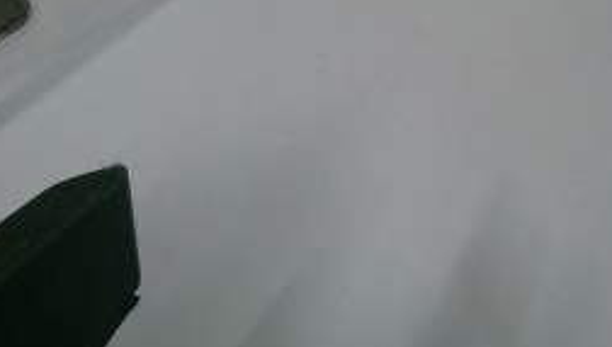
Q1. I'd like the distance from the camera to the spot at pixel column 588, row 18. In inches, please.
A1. 8.3

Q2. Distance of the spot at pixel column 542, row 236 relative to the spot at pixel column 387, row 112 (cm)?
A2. 6.3

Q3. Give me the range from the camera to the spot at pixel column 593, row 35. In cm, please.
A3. 20.5

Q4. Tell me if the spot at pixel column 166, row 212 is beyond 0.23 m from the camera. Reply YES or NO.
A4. NO

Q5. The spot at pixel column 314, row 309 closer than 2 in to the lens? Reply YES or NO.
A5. NO

